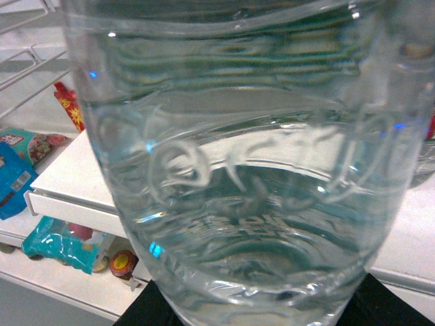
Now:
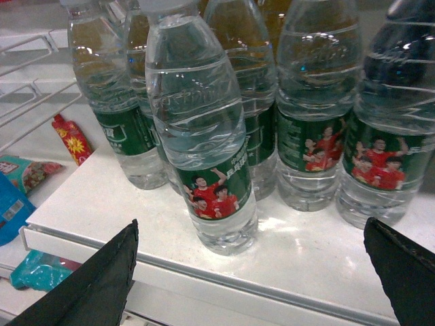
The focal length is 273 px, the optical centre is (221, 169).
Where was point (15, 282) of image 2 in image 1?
[28, 250]
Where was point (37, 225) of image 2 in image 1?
[42, 189]
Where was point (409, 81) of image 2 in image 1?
out of view
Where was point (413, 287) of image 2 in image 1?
on the gripper
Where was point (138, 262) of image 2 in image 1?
hidden
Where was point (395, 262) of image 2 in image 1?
on the gripper
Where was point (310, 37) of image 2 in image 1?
out of view
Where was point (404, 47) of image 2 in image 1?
out of view
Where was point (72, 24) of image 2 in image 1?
out of view
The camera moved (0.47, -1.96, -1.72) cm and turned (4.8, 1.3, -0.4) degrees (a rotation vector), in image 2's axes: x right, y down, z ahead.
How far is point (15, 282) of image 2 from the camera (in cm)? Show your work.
Same point in image 1: (28, 250)
Lens distortion: small
With the camera's turn undone = (28, 250) rotated by (-4.8, -1.3, 0.4) degrees = (12, 276)
Parallax in y = 276 - 282 = -6 px, too small to triangulate
Depth by eye: about 54.6 cm
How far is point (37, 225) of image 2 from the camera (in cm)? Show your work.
Same point in image 1: (42, 189)
Lens distortion: small
With the camera's turn undone = (42, 189) rotated by (-4.8, -1.3, 0.4) degrees = (31, 211)
Parallax in y = 211 - 225 = -14 px
Pixels from centre = 211 - 169 = 42 px
Depth = (focal length * move down - pixels from centre * move ahead) / parallax = (273 * (-1.96) - 42 * (-1.72)) / (-14) = (-535.08 - (-72.24)) / (-14) = -462.84 / (-14) = 33.1 cm
